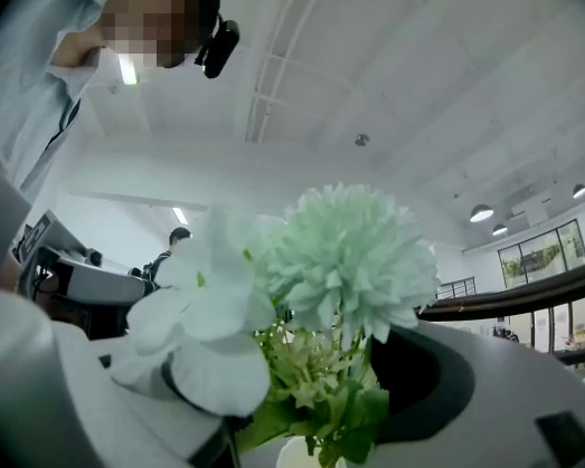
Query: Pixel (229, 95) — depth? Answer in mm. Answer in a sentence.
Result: Pixel (229, 95) appears at a camera distance of 1896 millimetres.
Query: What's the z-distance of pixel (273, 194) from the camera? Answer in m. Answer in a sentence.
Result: The range from the camera to pixel (273, 194) is 2.548 metres.
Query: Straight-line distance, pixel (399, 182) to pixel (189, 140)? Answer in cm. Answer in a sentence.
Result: The real-world distance between pixel (399, 182) and pixel (189, 140) is approximately 440.1 centimetres.
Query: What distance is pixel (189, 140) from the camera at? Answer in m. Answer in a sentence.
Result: The camera is separated from pixel (189, 140) by 2.323 metres.
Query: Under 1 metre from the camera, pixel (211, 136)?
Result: nope
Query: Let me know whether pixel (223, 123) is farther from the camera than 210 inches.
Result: nope
